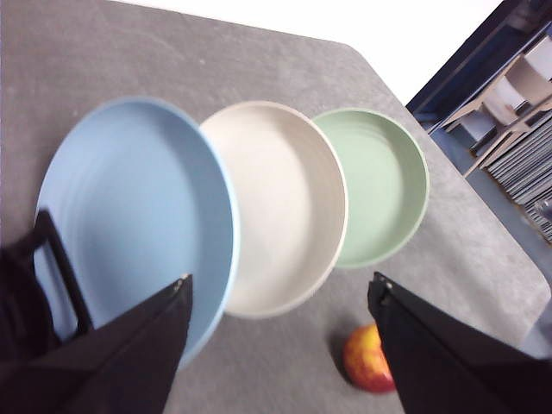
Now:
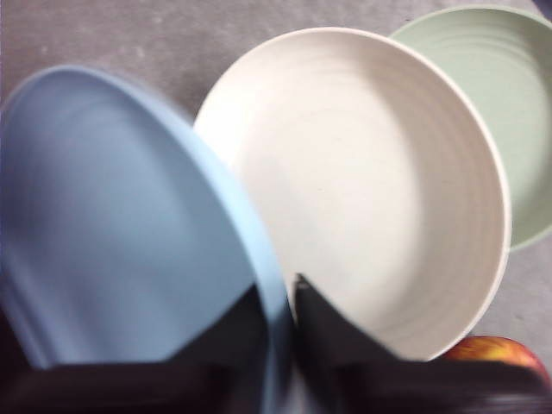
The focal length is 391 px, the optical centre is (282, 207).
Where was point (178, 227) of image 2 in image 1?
[174, 185]
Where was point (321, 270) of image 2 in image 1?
[254, 250]
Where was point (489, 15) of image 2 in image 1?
[361, 115]
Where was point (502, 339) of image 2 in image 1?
hidden
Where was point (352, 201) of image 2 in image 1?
[274, 203]
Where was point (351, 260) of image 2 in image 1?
[273, 241]
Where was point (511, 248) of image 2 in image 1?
[383, 257]
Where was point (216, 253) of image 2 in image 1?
[194, 196]
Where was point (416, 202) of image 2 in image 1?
[309, 199]
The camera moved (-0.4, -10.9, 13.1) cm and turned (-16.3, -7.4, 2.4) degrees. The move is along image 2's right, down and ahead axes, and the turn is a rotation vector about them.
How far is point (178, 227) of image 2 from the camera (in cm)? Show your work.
Same point in image 1: (174, 185)
Lens distortion: small
Without the rotation = (174, 185) rotated by (16.3, 7.4, -2.4) degrees = (219, 74)
Parallax in y = 74 - 227 = -153 px
Pixels from centre = 74 - 207 = -133 px
Depth = (focal length · move down - pixels from centre · move ahead) / parallax = (391 · (-10.9) - (-133) · 13.1) / (-153) = (-4261.9 - (-1742.3)) / (-153) = -2519.6 / (-153) = 16.5 cm
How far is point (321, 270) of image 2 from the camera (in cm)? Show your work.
Same point in image 1: (254, 250)
Lens distortion: small
Without the rotation = (254, 250) rotated by (16.3, 7.4, -2.4) degrees = (304, 138)
Parallax in y = 138 - 270 = -132 px
Pixels from centre = 138 - 207 = -69 px
Depth = (focal length · move down - pixels from centre · move ahead) / parallax = (391 · (-10.9) - (-69) · 13.1) / (-132) = (-4261.9 - (-903.9)) / (-132) = -3358 / (-132) = 25.4 cm
